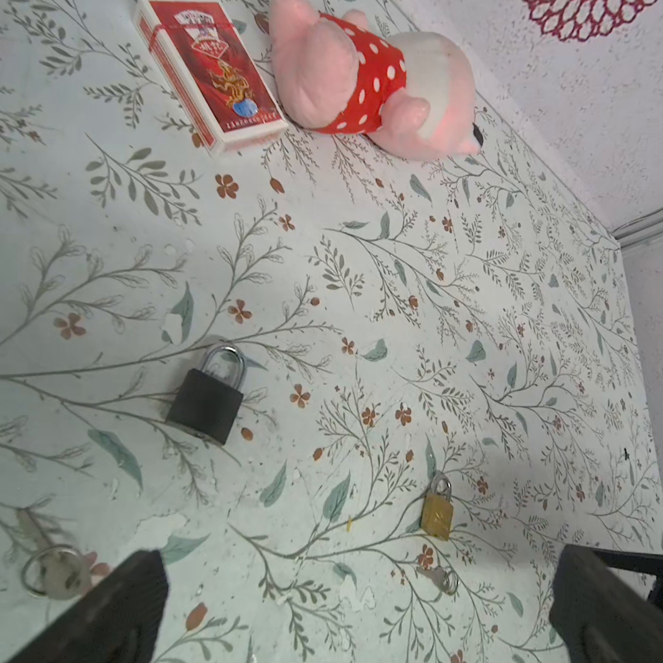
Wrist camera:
With x increasing to the right across the image, is the x-coordinate of the ringed key located at (54, 569) greater than that of the black padlock located at (206, 398)?
no
Could the gripper sweep through the whole right half of the photo and hit the black padlock located at (206, 398)?
no
To centre the ringed key located at (54, 569) in the photo, should the camera be panned right or left?
left
